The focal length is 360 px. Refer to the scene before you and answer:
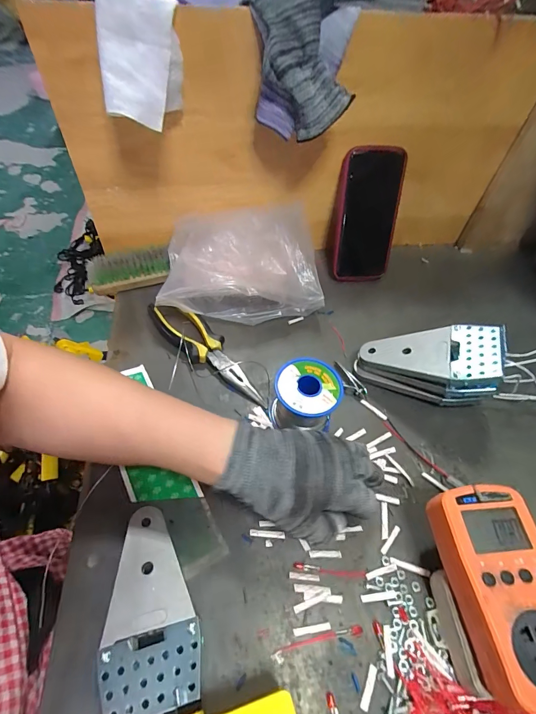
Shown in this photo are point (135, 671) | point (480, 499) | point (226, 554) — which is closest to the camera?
point (135, 671)

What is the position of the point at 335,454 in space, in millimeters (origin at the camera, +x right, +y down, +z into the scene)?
(52, 75, 281)

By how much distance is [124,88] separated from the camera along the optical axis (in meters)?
0.327

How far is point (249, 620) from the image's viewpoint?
0.287 meters

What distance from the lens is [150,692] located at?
9.31 inches

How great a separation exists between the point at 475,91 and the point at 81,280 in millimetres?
1561

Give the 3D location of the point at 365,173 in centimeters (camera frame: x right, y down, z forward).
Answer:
(12.5, -23.7, 46.7)

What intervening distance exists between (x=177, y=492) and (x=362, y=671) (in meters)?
0.201

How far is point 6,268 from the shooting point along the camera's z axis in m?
1.735

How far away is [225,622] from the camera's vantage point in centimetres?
28.5

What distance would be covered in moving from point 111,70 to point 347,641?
528 mm

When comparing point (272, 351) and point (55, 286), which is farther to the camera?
point (55, 286)

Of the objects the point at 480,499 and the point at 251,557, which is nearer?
the point at 480,499

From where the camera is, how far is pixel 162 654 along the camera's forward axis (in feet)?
0.820

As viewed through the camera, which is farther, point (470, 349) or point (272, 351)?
point (272, 351)

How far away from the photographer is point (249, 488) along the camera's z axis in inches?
10.72

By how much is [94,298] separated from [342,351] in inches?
52.98

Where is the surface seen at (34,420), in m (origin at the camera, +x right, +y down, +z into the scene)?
(-0.184, 0.050, 0.277)

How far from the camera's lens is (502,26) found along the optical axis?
0.389m

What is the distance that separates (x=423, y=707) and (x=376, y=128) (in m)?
0.567

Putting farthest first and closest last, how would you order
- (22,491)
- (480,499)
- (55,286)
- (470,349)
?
(55,286), (22,491), (470,349), (480,499)

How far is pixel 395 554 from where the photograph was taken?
320 mm

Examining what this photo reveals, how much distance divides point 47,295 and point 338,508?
5.729 ft
